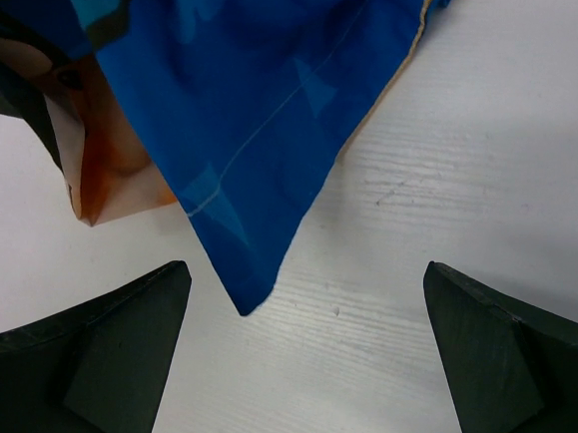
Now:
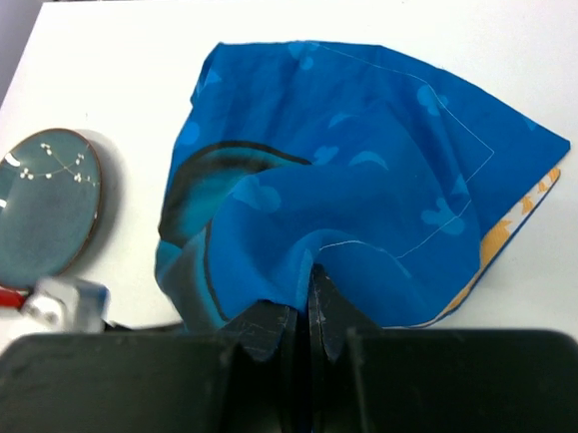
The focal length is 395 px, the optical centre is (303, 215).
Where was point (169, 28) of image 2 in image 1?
out of view
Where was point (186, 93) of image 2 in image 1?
out of view
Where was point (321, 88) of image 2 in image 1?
out of view
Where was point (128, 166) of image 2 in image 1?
out of view
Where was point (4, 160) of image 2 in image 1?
out of view
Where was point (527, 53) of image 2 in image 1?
out of view
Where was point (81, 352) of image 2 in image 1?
on the gripper
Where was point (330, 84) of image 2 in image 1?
out of view
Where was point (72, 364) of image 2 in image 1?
on the gripper
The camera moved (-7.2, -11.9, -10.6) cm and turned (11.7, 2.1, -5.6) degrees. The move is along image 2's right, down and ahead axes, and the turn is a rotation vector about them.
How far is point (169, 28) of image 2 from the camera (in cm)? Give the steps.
In image 1: out of view, so can't triangulate
Depth ≈ 54.2 cm
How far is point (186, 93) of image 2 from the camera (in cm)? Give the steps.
In image 1: out of view, so can't triangulate
Depth ≈ 50.1 cm
